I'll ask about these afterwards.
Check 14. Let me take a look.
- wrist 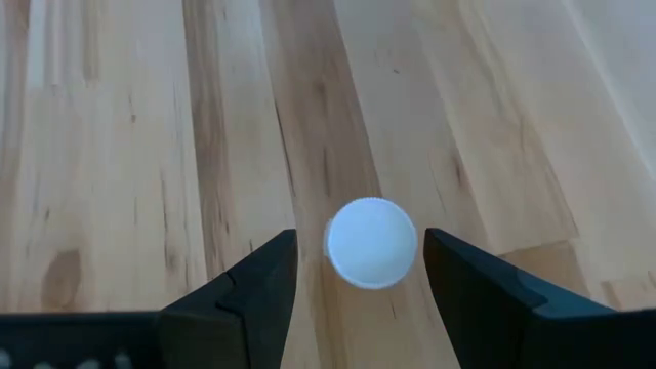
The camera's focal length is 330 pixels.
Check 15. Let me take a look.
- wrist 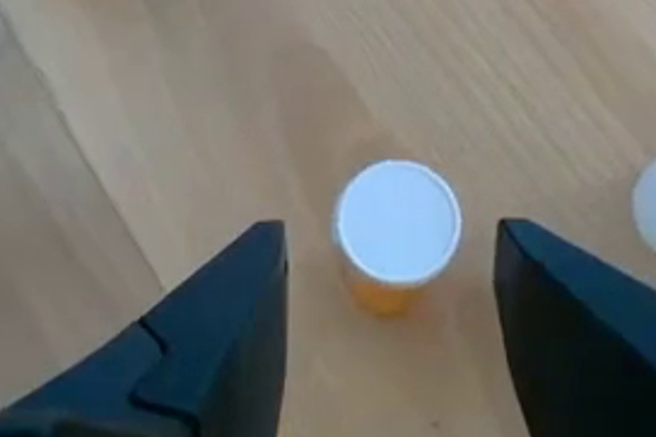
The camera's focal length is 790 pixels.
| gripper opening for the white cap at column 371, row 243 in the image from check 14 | 2.7 centimeters |
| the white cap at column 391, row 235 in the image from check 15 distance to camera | 16.4 centimeters |
